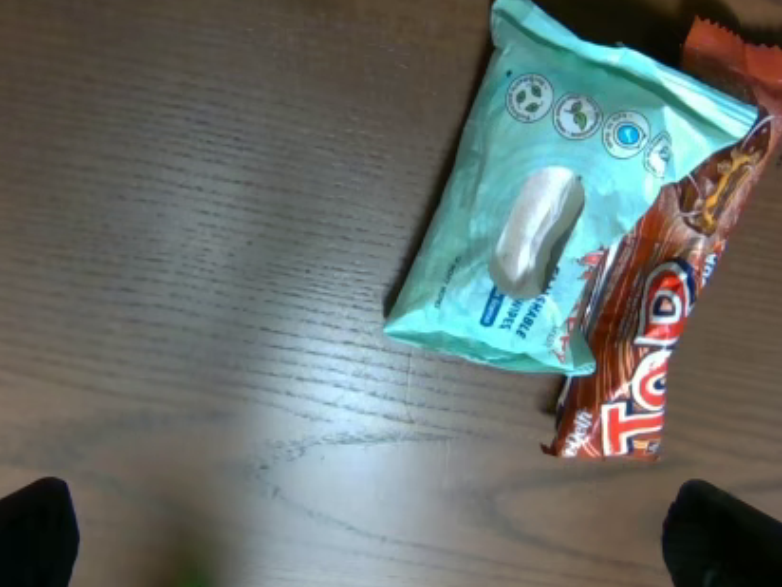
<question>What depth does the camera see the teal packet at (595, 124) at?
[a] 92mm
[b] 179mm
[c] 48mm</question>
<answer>b</answer>
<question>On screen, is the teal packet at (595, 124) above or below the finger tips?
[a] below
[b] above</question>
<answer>b</answer>
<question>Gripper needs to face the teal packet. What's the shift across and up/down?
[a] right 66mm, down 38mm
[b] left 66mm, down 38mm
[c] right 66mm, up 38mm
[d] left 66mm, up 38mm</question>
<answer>c</answer>
